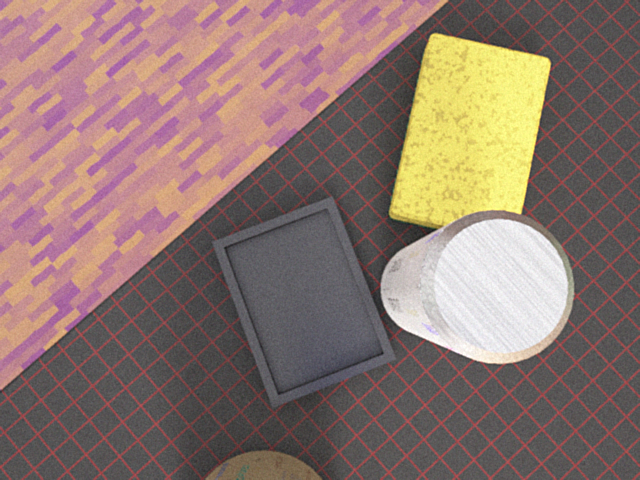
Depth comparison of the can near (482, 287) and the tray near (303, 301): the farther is the tray.
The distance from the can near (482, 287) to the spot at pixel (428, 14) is 1.147 m.
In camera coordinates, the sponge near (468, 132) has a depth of 0.302 m.
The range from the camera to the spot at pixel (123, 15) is 1.197 m.
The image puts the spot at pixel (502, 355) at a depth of 0.183 m.
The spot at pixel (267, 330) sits 0.313 m from the camera.
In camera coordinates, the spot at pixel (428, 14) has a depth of 1.196 m.
